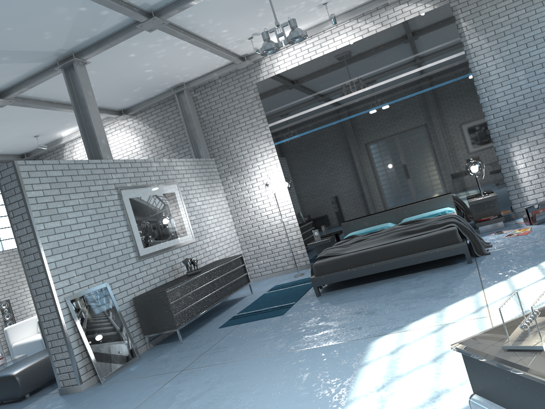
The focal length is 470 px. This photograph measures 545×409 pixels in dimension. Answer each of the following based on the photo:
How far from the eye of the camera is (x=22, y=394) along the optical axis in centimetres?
518

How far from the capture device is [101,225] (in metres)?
5.82

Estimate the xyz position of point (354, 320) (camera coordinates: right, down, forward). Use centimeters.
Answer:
(78, 111, 449)

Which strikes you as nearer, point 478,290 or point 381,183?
point 478,290

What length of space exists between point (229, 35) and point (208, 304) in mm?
4078

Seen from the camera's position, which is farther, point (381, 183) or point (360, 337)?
point (381, 183)

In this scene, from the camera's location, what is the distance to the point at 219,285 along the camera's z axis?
6892 mm

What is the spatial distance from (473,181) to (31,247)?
6244 millimetres

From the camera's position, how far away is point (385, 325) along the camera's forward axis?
406 cm

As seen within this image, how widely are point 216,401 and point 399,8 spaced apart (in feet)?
22.1

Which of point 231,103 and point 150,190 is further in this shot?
point 231,103

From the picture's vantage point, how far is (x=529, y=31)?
7076 millimetres

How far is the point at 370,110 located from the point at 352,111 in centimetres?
30

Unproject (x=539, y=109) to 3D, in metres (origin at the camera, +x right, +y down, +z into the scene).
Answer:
(4.04, -1.43, 7.12)

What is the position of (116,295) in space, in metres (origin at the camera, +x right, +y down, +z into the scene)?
(-1.89, 1.10, 5.71)

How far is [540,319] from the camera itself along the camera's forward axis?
52.1 inches

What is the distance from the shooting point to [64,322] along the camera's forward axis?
492 cm

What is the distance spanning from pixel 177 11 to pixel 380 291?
4117 mm

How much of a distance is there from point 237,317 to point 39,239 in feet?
8.53

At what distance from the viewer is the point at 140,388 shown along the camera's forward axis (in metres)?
4.38

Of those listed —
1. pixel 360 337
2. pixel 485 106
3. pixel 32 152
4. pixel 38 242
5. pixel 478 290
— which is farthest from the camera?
pixel 32 152

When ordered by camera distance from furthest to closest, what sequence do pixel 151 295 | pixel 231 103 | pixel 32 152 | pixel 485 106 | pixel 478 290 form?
pixel 32 152 → pixel 231 103 → pixel 485 106 → pixel 151 295 → pixel 478 290

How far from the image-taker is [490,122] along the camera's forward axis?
7.37 m
